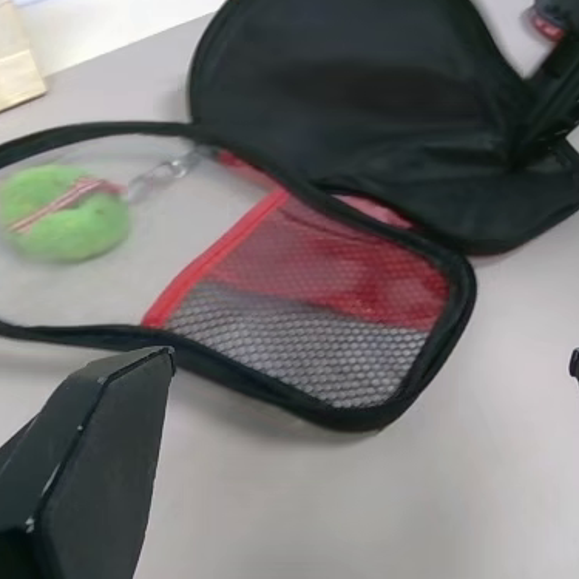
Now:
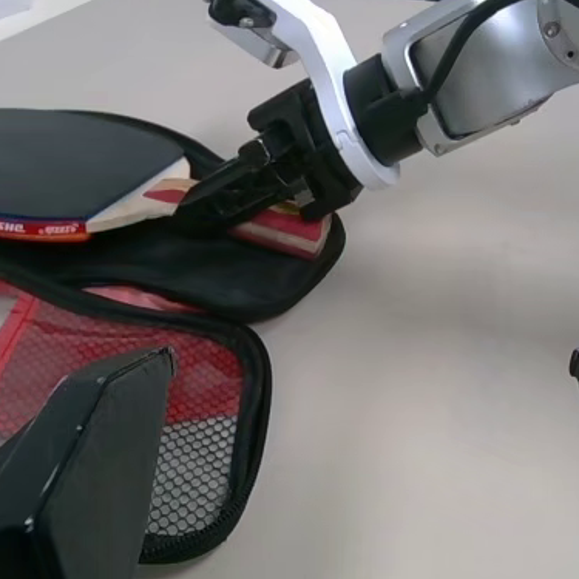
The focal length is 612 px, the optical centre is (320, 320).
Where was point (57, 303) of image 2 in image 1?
[306, 193]
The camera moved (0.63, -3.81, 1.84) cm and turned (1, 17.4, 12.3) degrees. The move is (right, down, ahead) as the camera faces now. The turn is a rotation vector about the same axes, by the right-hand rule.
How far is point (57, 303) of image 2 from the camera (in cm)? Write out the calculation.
In image 1: (306, 193)
Lens distortion: small
Without the rotation = (306, 193) rotated by (-1, -17.4, -12.3) degrees = (87, 224)
Shift in y = 224 - 303 = -79 px
Pixels from centre = 224 - 320 = -96 px
Depth = (focal length * move down - pixels from centre * move ahead) / shift = (612 * (-3.81) - (-96) * 1.84) / (-79) = (-2331.72 - (-176.64)) / (-79) = -2155.08 / (-79) = 27.3 cm
